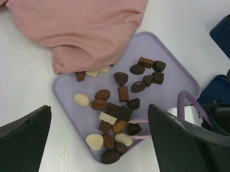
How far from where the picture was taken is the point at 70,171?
315mm

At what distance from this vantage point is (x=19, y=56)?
0.38 metres

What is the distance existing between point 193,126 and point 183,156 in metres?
0.02

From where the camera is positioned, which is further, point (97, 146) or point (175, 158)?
point (97, 146)

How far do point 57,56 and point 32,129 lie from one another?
0.897ft

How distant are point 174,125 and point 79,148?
27.8cm

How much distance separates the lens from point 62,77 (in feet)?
1.24

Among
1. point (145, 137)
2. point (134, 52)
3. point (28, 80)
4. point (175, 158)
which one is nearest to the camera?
point (175, 158)

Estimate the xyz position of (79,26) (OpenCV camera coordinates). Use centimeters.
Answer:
(-8.5, -14.1, 39.0)

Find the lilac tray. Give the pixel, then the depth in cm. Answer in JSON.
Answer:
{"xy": [174, 77], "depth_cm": 42.9}

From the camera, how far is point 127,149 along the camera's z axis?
1.129ft

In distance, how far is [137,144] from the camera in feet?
1.14

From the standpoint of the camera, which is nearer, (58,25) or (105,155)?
(105,155)

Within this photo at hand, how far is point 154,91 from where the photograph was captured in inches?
15.98

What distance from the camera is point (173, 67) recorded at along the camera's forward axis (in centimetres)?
43.9

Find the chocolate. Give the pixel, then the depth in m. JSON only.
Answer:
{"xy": [116, 109], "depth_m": 0.357}

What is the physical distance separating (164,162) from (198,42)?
0.46 metres

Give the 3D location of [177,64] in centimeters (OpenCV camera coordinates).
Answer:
(15.8, -5.6, 44.2)

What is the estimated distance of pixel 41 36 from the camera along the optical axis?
35.1 cm
